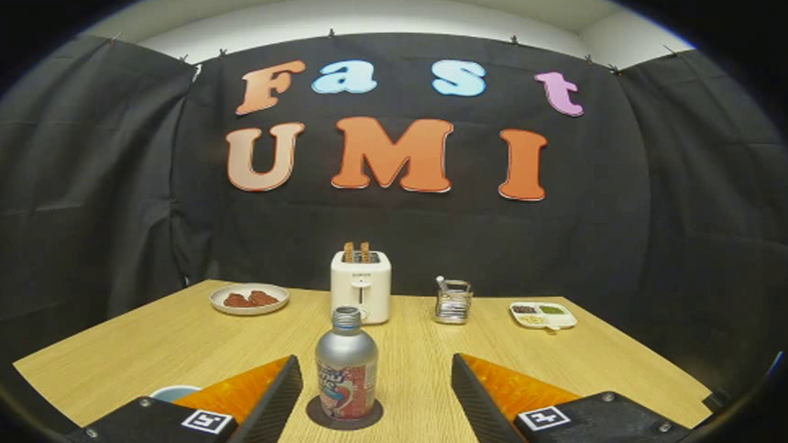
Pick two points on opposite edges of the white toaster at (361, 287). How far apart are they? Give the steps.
Physical size ~ 14.0 cm
Edges: (331, 287), (389, 287)
Apparent size = 389 - 331 = 58 px
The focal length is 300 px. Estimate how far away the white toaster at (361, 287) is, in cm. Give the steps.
Depth = focal length * physical size / apparent size = 300 * 14.0 / 58 = 72.4 cm
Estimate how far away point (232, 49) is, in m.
1.003
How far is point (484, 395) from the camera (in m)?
0.100
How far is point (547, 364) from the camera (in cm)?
46.9
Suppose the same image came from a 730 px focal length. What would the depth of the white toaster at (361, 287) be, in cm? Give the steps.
Depth = focal length * physical size / apparent size = 730 * 14.0 / 58 = 176.2 cm
